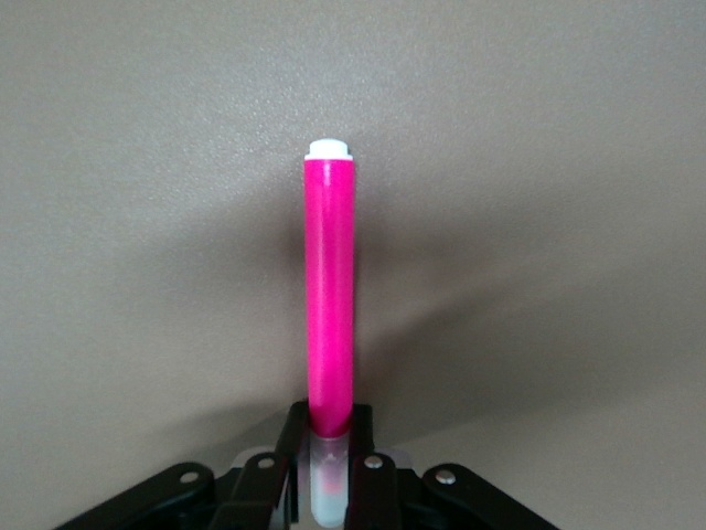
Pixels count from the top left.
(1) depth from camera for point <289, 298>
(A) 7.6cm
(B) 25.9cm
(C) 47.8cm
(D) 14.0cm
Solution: (D)
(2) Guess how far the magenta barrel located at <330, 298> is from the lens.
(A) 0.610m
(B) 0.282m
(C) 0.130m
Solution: (C)
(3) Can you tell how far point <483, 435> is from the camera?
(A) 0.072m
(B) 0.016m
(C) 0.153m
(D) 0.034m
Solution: (C)
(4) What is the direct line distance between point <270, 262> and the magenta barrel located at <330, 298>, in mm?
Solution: 24mm
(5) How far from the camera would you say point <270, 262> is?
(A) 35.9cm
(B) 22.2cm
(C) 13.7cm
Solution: (C)
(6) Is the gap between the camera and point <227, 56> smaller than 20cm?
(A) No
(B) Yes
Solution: (B)
